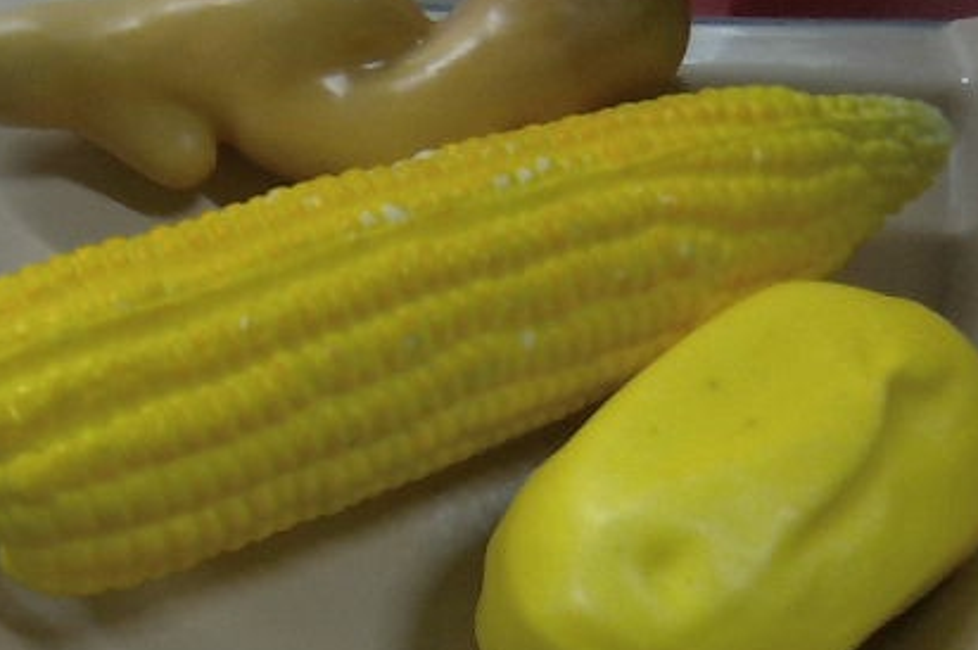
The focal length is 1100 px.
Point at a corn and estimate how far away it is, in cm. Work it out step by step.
Position in the image: (162, 397)
Edges: (385, 167), (479, 448)
Size in pixels = sqrt((479 - 385)^2 + (448 - 167)^2) = 296 px
Real size: about 4.8 cm
Depth = focal length * real size / size in pixels = 1100 * 4.8 / 296 = 17.8 cm
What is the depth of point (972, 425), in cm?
16.5
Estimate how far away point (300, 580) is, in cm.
20.3
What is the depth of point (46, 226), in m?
0.227
